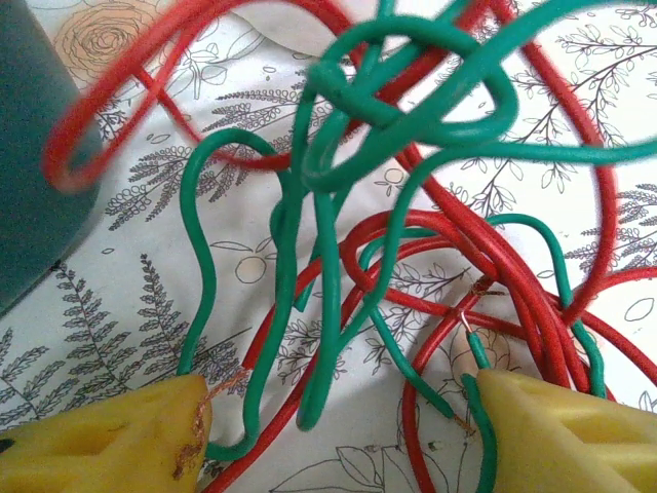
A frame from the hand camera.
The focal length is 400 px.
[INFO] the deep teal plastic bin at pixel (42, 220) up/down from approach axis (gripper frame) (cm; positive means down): -3.8
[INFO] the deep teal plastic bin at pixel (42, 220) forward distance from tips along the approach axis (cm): 1.5
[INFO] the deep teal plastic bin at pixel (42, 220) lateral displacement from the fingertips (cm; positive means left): 6.8
